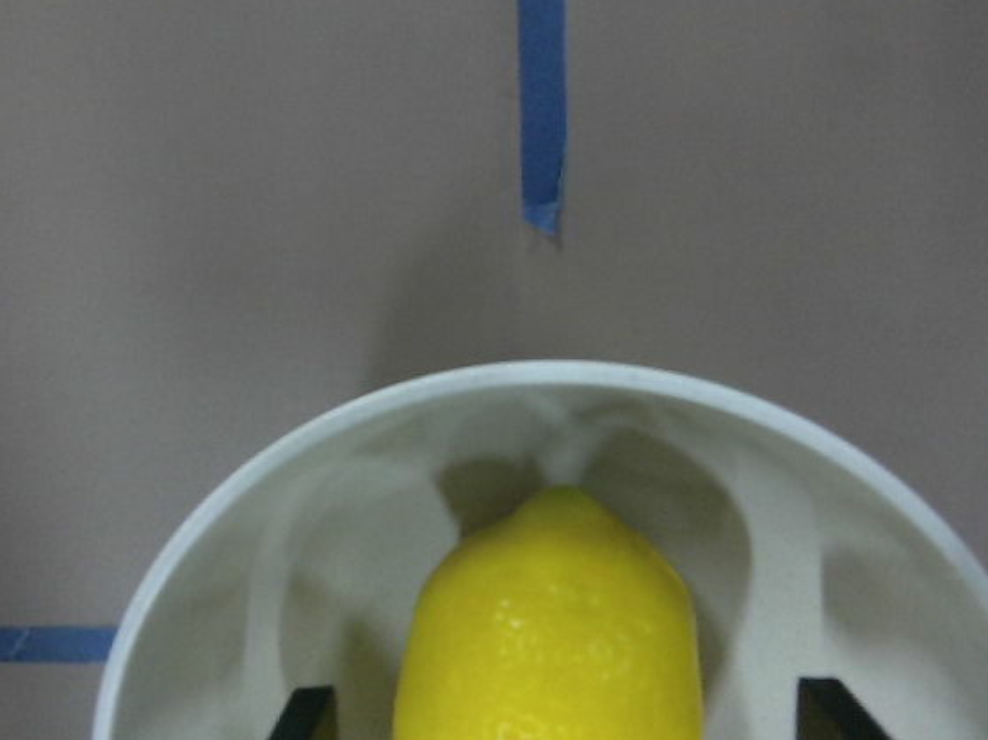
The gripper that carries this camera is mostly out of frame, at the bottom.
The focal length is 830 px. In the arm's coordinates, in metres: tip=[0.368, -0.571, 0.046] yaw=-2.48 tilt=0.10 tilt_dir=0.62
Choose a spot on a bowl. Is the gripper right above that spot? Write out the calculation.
Bowl: pixel (248, 568)
Going straight down, the gripper lands at: (561, 706)
Error right in the picture ~ -0.057 m
Error up in the picture ~ 0.029 m
Picture right, in the arm's axes = (cos(yaw), sin(yaw)) = (cos(-2.48), sin(-2.48)) = (-0.789, -0.614)
Picture up, in the arm's axes = (-sin(yaw), cos(yaw)) = (0.614, -0.789)
Move = error right * picture right + error up * picture up = -0.057 * (-0.789, -0.614) + 0.029 * (0.614, -0.789) = (0.063, 0.012) m
New position = tip + move = (0.368, -0.571) + (0.063, 0.012) = (0.431, -0.559) m
Distance to move = sqrt(0.063**2 + 0.012**2) = 0.064 m
Lined up (within 0.02 m)? 0.064 >= 0.02, so no
